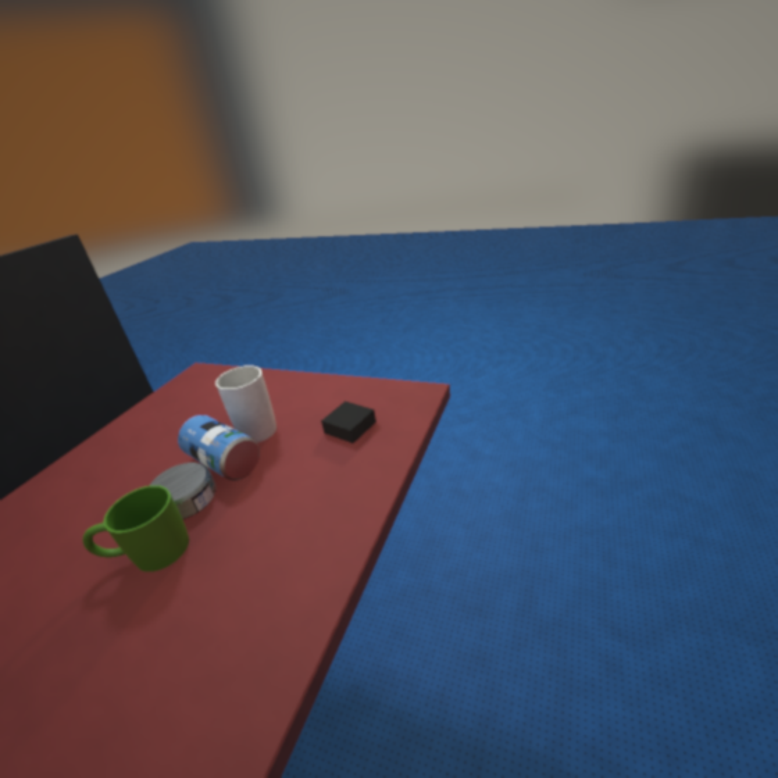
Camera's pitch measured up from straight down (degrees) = 58 degrees
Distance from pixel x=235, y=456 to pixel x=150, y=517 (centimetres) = 12.6 cm
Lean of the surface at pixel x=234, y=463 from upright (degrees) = 0 degrees
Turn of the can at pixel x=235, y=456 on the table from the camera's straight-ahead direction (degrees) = 48 degrees
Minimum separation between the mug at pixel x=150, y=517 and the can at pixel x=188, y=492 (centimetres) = 0.7 cm
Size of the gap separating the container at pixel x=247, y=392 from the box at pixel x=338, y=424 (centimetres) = 8.6 cm
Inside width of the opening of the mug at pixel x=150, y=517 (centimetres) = 6.8 cm
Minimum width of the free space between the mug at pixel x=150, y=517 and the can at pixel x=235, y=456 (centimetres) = 7.6 cm
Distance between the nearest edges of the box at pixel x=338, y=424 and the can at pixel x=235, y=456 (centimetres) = 10.3 cm
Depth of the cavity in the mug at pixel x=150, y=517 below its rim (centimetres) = 7.3 cm
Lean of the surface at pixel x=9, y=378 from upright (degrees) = 0 degrees
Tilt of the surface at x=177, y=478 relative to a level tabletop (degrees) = 0 degrees
